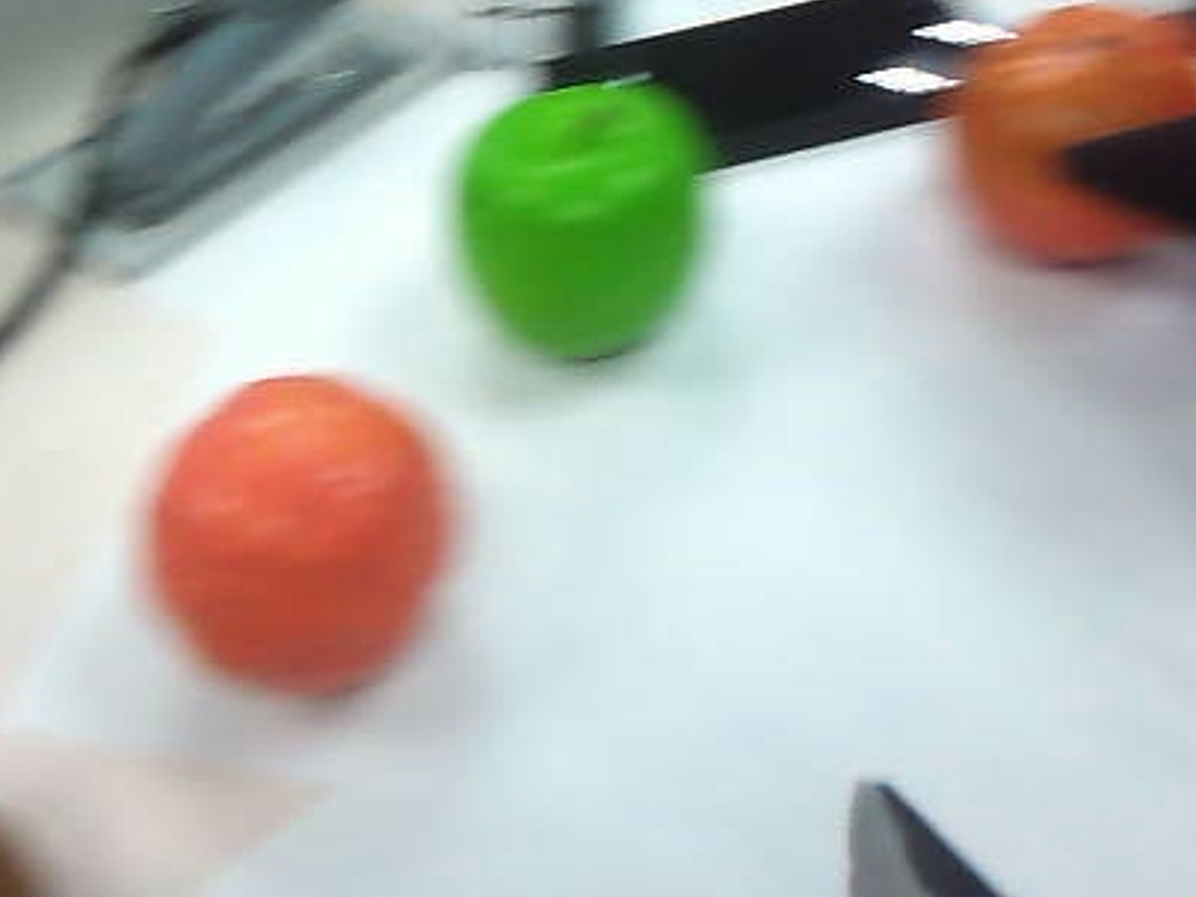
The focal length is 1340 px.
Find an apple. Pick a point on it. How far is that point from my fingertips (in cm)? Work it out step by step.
Where the fingertips would meet: at (326, 802), depth ≈ 9.5 cm
Apple: at (581, 217), depth ≈ 36.8 cm
Ahead = object depth - fingertip depth = 36.8 - 9.5 = 27.3 cm
Right of the fingertips ≈ 4.3 cm
Down from the fingertips ≈ -5.1 cm
Total distance = √(ahead² + right² + down²) = √(27.3² + 4.3² + (-5.1)²) = 28.1 cm
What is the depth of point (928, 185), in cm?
46.0
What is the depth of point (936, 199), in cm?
45.4
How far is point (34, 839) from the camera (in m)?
0.318
